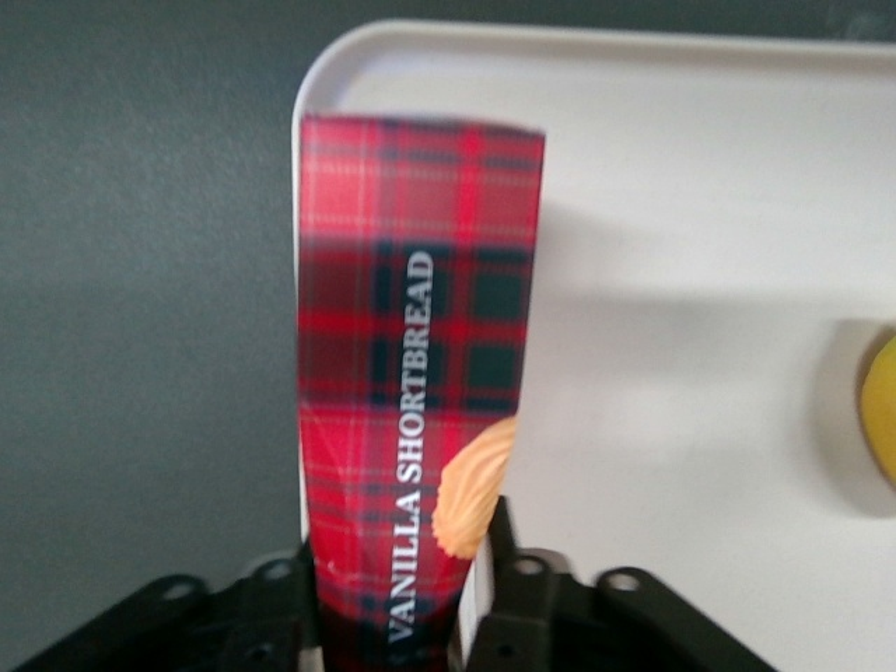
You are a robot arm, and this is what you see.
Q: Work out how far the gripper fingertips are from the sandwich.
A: Not in frame
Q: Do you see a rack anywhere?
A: No
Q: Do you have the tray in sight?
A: Yes
